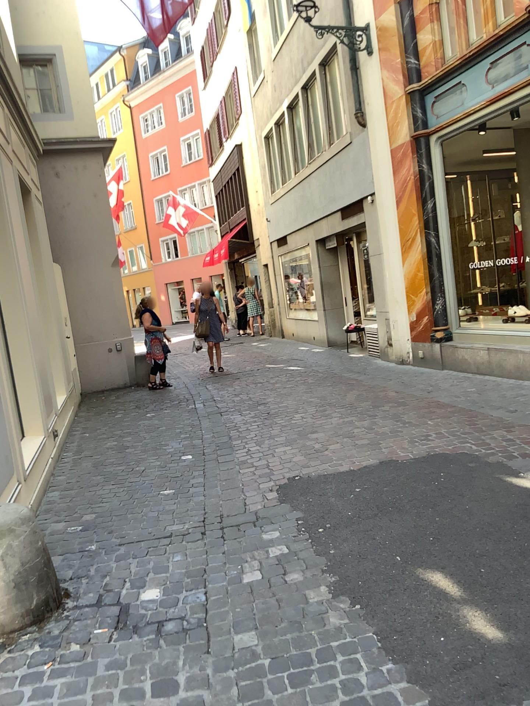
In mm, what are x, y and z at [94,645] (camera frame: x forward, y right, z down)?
(2361, -686, 1174)

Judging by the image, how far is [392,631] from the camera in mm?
2195

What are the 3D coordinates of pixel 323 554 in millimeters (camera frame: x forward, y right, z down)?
(2889, 277, 992)

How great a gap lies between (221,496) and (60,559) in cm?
112

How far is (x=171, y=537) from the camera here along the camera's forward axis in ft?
10.9

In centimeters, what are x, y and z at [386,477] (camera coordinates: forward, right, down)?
(380, 77, 81)

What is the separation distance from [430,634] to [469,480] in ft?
5.14

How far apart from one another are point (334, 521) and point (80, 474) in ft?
7.75

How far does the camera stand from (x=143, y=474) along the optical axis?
459cm

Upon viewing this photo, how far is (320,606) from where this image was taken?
244 cm

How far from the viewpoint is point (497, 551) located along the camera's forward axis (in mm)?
2668

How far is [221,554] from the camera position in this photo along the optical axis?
10.0 ft

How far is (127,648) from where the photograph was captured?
233cm

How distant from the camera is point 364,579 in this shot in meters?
2.59

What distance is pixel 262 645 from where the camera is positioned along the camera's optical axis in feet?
7.38
